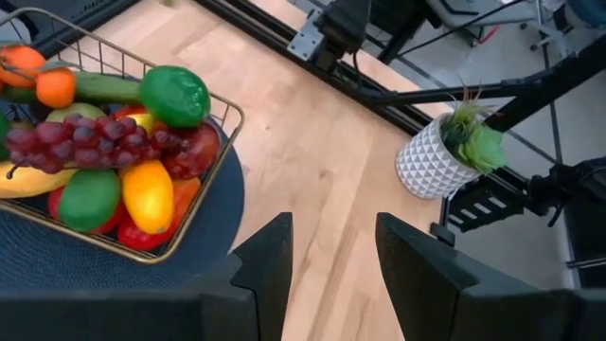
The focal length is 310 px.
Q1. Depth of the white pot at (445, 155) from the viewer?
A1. It's roughly 52.6 cm from the lens.

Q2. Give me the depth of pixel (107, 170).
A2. Close to 30.7 cm.

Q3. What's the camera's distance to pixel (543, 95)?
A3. About 52.5 cm.

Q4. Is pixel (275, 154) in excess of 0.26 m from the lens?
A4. yep

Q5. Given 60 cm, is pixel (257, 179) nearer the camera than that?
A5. yep

